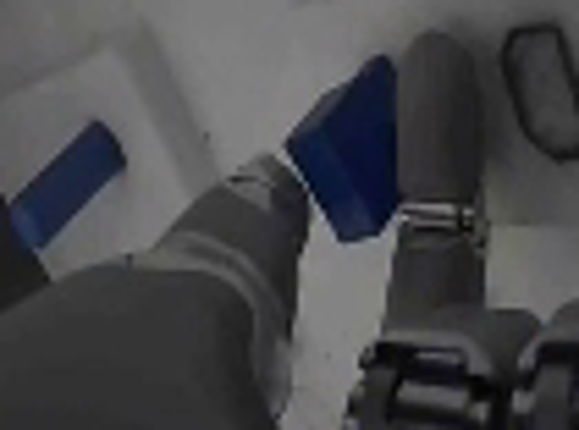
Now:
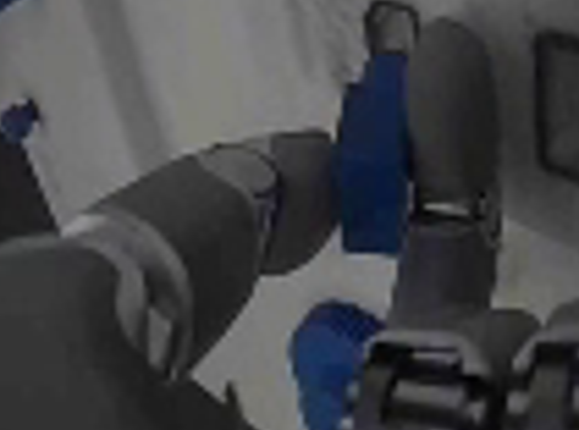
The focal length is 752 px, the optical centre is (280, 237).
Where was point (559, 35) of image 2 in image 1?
out of view
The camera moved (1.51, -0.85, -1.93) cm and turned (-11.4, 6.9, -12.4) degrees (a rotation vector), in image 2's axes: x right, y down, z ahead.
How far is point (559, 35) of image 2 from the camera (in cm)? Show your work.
Same point in image 1: out of view, so can't triangulate
Estimated depth ≈ 11.6 cm
